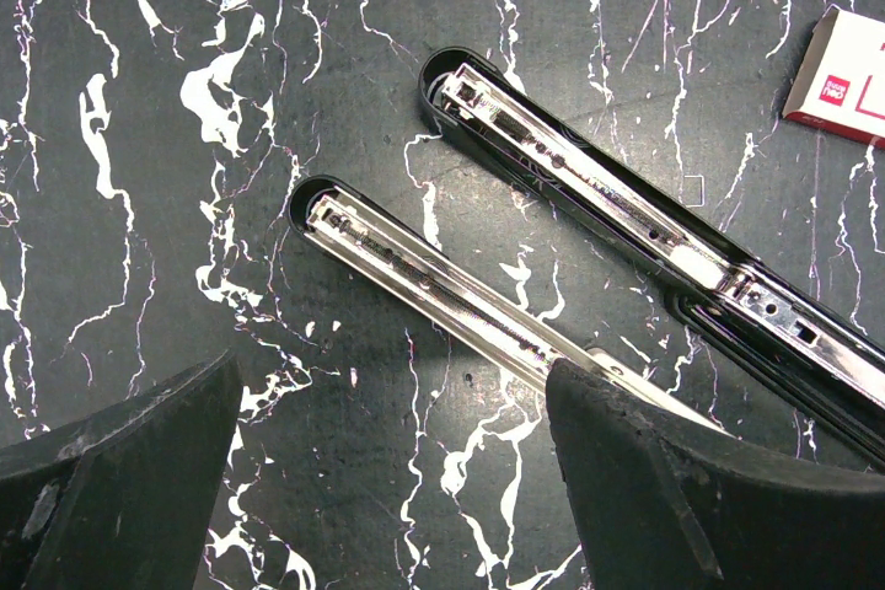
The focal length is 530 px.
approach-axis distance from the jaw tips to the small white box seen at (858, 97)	11 centimetres
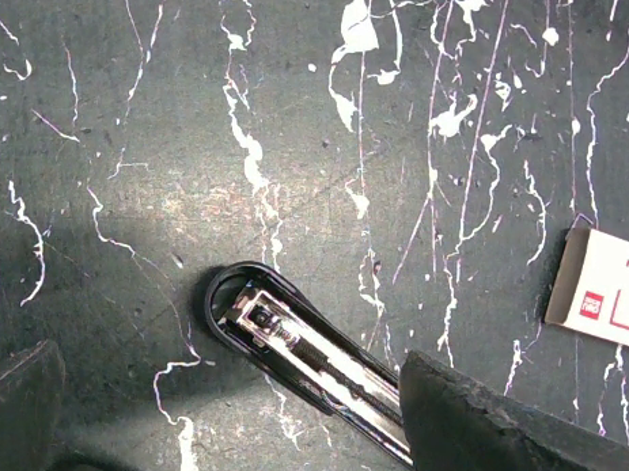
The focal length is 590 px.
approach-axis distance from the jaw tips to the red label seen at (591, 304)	6 centimetres
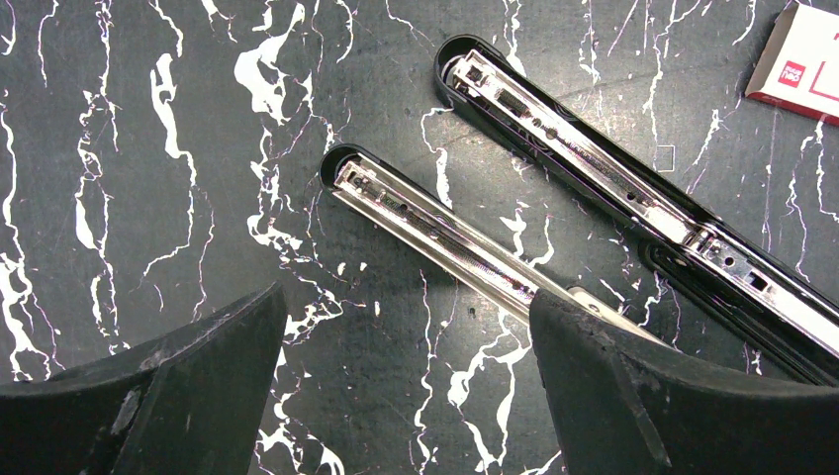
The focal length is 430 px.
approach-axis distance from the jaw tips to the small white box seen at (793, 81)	10 centimetres
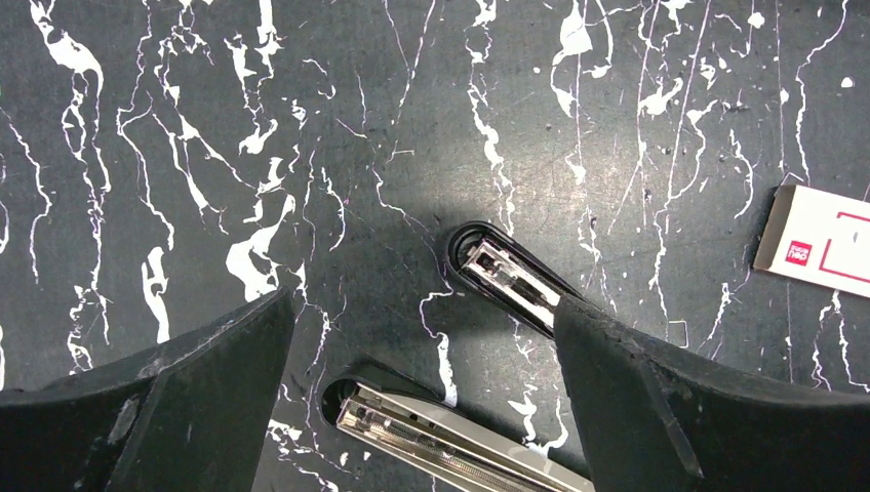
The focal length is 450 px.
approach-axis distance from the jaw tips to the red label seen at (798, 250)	4 centimetres
